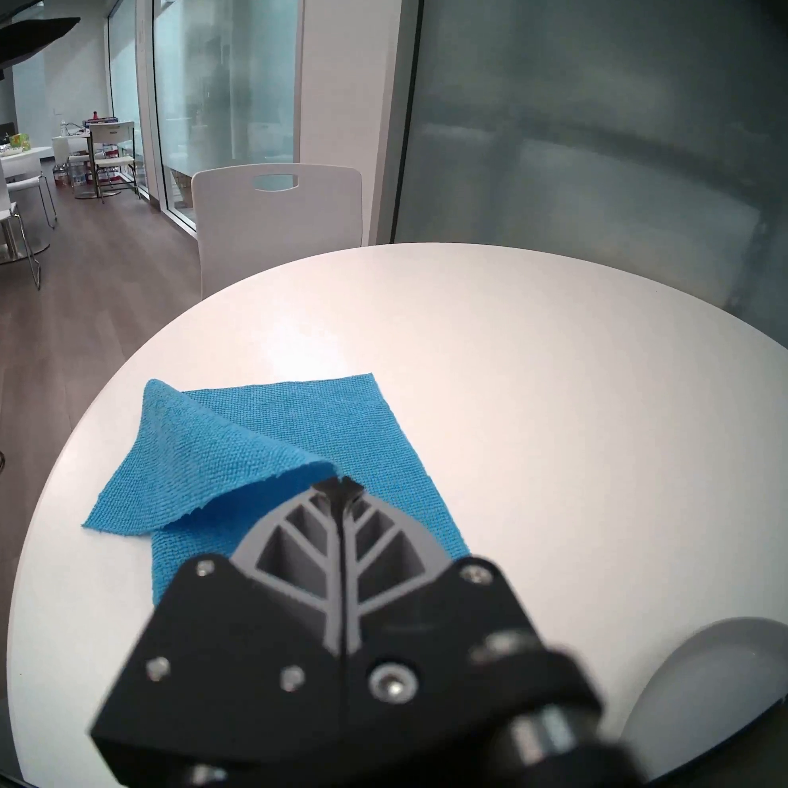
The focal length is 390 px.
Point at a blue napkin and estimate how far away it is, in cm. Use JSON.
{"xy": [214, 458], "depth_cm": 15.6}
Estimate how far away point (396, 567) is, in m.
0.089
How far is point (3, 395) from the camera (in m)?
1.375
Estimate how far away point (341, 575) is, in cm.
8.6
